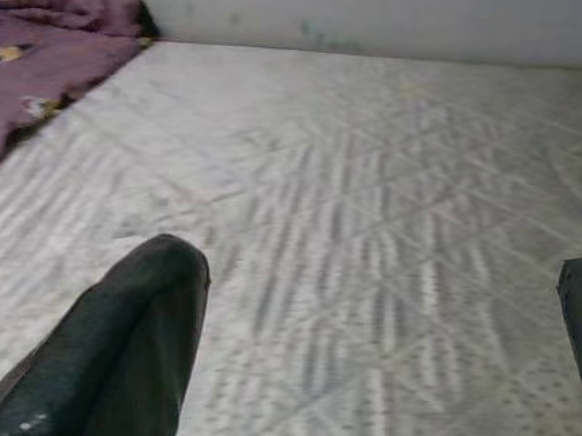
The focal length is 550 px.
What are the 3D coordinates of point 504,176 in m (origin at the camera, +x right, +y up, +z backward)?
(0.375, 0.074, -0.934)

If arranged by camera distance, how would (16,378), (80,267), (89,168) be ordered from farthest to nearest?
(89,168)
(80,267)
(16,378)

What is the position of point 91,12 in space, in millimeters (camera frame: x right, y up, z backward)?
(-490, 508, -1437)

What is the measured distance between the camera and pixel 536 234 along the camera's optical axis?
0.788 metres

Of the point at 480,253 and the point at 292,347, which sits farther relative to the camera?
the point at 480,253

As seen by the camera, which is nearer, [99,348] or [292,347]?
[99,348]

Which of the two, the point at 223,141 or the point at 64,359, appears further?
the point at 223,141

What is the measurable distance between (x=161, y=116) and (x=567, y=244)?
787mm

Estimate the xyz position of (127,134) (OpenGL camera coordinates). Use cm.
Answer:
(-30.0, 15.5, -106.1)

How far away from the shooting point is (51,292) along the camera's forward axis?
27.40 inches

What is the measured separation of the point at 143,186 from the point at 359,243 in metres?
0.366

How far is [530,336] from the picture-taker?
616 mm

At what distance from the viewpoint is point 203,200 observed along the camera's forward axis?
86.5cm

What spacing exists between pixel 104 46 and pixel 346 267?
957 mm

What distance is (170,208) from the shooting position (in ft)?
2.781

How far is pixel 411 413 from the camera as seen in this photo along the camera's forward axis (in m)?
0.530

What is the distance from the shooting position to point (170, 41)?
5.095 feet

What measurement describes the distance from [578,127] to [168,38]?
3.527ft

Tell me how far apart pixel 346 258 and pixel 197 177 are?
0.316 meters

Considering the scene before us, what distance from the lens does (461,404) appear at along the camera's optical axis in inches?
21.19

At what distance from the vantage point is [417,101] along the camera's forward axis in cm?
120.2

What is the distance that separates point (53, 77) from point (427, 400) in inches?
41.25

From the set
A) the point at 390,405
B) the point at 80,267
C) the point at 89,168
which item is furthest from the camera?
the point at 89,168
